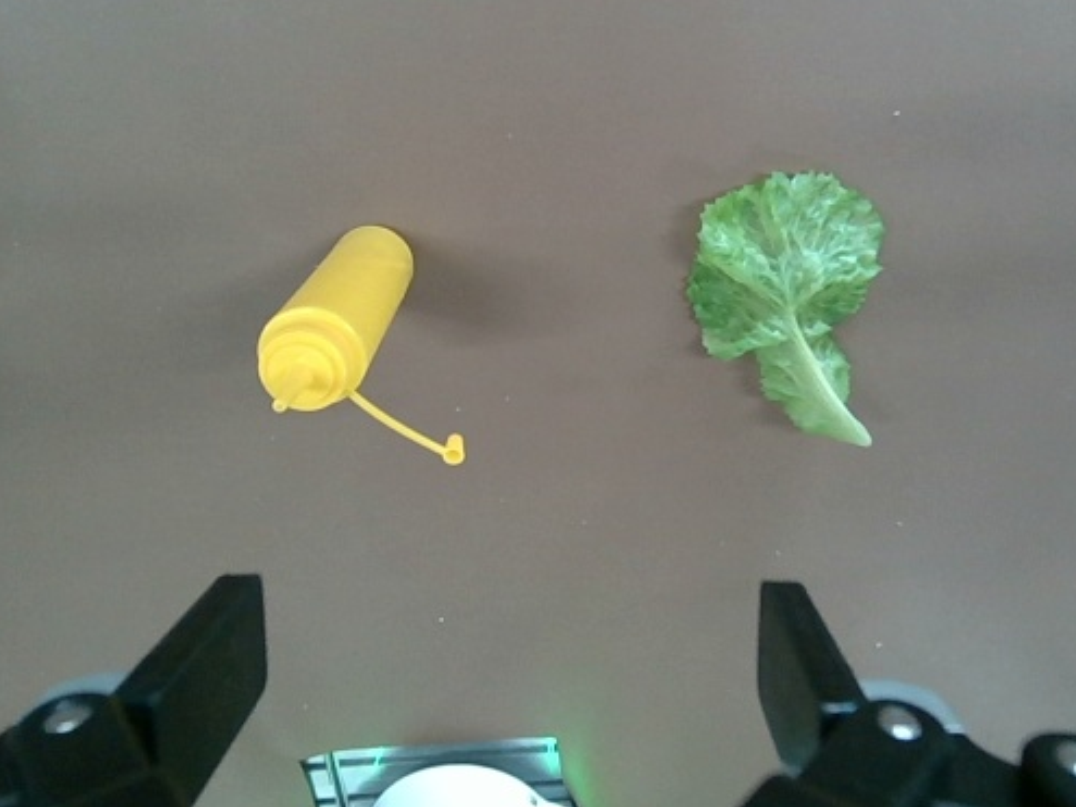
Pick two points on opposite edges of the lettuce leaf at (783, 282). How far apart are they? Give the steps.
Real size ≈ 13.7 cm
Edges: (776, 400), (790, 174)
Size in pixels = √((790 - 776)² + (400 - 174)²) = 226 px
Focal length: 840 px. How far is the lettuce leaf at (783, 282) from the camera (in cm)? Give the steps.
Distance = focal length · real size / size in pixels = 840 · 13.7 / 226 = 50.9 cm
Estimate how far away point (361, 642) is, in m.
0.60
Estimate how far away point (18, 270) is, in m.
0.49
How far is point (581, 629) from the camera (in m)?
0.60
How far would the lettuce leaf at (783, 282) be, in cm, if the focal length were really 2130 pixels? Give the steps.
Distance = focal length · real size / size in pixels = 2130 · 13.7 / 226 = 129.1 cm
